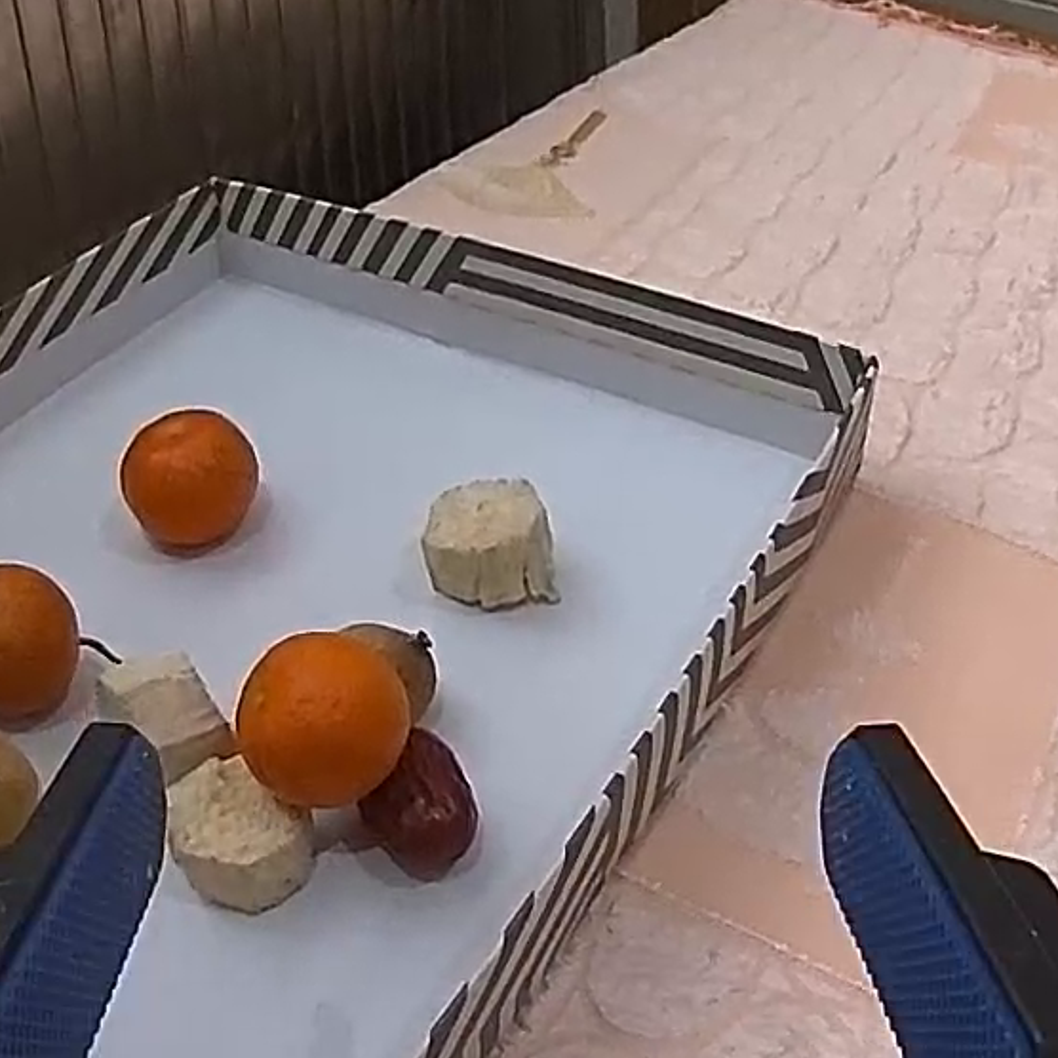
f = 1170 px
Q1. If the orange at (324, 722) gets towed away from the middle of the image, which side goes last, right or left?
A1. Right

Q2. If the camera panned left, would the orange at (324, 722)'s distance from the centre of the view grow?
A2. No

